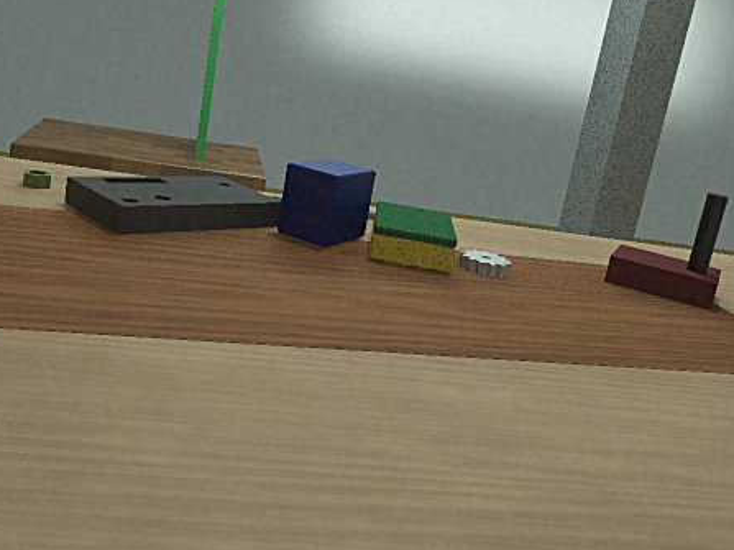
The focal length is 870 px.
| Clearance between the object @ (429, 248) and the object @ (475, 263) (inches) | 0.3 |
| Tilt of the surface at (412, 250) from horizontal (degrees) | 88 |
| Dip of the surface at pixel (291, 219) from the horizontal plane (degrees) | 90 |
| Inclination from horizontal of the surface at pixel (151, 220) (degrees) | 90 |
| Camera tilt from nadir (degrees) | 74 |
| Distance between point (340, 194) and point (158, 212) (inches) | 5.1 |
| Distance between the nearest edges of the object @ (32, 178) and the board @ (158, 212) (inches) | 1.6 |
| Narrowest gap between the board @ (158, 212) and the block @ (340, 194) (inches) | 0.3 |
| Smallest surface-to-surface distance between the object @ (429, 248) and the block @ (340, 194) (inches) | 0.2 |
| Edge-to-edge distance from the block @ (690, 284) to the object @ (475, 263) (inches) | 3.2 |
